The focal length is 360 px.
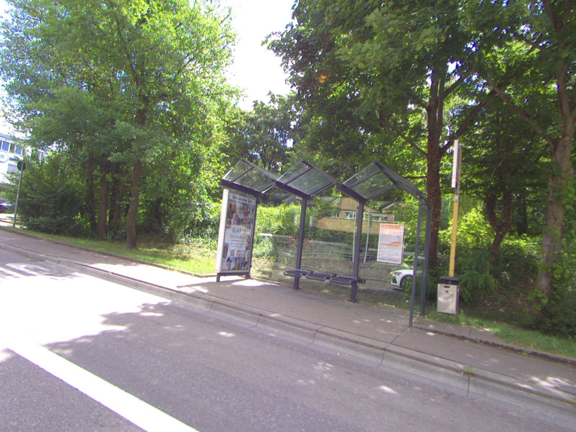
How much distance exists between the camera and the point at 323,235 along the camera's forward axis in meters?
15.1

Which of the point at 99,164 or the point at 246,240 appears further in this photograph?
the point at 99,164

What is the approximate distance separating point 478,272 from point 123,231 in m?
14.9

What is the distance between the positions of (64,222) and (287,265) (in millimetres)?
10145

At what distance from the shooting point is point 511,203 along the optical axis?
33.6 feet

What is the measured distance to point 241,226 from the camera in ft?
30.3

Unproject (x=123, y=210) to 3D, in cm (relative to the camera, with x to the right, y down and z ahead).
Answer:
(-828, -25, 1753)

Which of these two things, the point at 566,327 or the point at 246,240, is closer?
the point at 566,327

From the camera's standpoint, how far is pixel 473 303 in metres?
9.83

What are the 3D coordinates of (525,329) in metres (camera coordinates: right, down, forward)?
(5.04, 2.33, 7.70)

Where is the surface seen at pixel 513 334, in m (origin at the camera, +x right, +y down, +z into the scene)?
(3.99, 2.03, 6.43)

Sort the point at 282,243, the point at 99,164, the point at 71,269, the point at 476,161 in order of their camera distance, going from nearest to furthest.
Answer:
the point at 71,269, the point at 476,161, the point at 282,243, the point at 99,164

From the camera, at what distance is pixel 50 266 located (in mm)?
8369

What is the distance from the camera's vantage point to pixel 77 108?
10.5 metres

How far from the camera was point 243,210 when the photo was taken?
30.4 feet

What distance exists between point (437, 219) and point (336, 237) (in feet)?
13.5

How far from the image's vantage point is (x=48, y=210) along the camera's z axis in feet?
53.1

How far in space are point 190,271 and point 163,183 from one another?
3472mm

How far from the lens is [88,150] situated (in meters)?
12.4

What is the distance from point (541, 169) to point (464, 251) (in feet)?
13.5

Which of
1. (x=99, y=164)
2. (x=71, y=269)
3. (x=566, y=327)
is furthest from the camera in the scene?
(x=99, y=164)

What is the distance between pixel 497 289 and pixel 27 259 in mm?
12821

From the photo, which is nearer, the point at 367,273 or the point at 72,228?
the point at 367,273
